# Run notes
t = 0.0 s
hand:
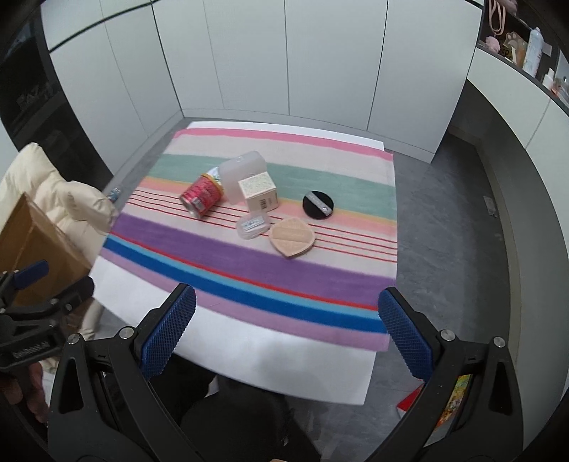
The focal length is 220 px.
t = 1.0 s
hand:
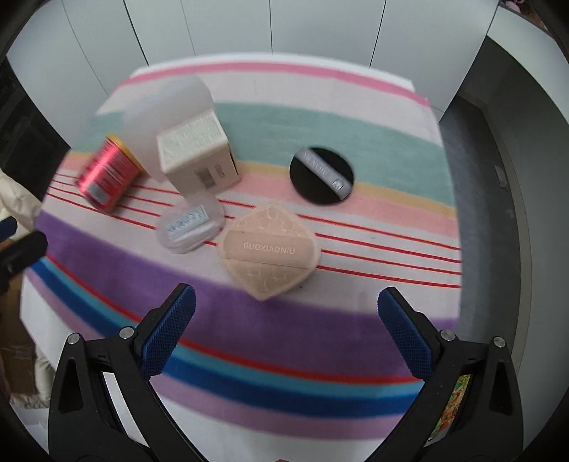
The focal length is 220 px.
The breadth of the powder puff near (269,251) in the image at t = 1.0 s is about 6.0 centimetres.
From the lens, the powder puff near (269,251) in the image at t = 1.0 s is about 14.4 centimetres away.
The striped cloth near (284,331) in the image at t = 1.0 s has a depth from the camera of 14.0 centimetres.
